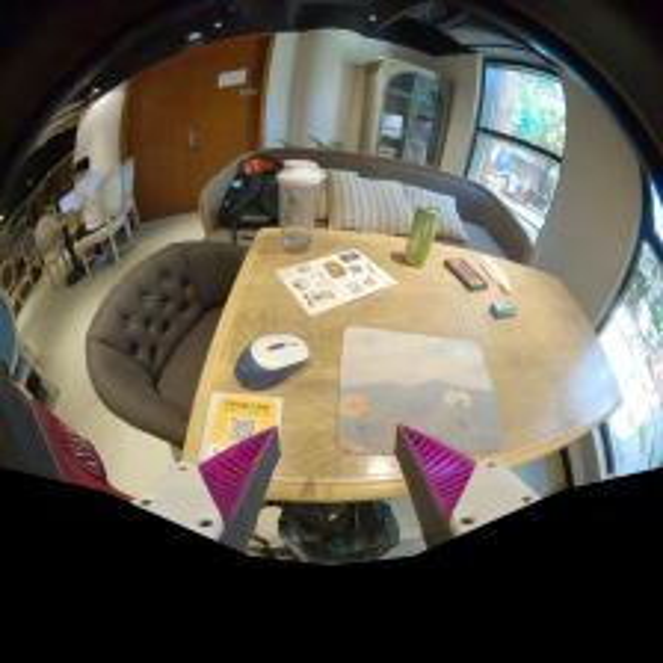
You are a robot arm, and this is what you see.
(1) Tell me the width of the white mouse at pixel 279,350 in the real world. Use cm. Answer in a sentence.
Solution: The real-world width of the white mouse at pixel 279,350 is close to 6.2 centimetres.
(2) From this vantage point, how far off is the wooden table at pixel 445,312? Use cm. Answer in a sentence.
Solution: Seen from the camera, the wooden table at pixel 445,312 lies at a depth of 49.1 centimetres.
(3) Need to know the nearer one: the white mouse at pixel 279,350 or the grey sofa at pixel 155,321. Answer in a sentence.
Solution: When the white mouse at pixel 279,350 and the grey sofa at pixel 155,321 are compared by distance to the camera, the closer is the white mouse.
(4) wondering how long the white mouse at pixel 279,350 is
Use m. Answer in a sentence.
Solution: At its longest, the white mouse at pixel 279,350 measures roughly 0.106 metres.
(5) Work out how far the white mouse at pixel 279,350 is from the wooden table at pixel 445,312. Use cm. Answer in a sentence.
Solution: Measured in 3D, the distance from the white mouse at pixel 279,350 to the wooden table at pixel 445,312 is 33.8 centimetres.
